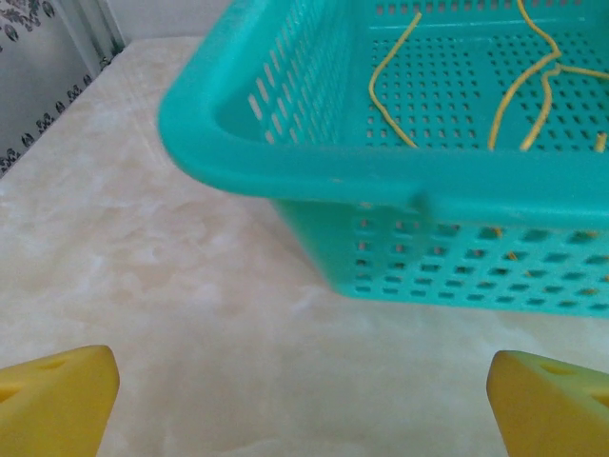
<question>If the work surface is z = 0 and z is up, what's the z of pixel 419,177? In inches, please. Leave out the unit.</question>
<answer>4.1</answer>
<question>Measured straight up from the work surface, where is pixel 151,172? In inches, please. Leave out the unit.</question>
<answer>0.0</answer>
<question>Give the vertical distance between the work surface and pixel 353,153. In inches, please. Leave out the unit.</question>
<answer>4.2</answer>
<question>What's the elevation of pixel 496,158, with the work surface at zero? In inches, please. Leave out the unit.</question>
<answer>4.2</answer>
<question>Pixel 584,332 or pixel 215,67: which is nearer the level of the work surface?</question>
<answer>pixel 584,332</answer>
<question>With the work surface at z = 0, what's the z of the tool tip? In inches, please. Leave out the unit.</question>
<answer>2.3</answer>
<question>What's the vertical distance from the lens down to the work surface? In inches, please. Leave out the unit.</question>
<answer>5.9</answer>
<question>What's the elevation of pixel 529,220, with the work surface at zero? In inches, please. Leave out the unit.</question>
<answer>4.0</answer>
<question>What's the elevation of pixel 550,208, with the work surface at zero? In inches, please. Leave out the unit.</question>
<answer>4.0</answer>
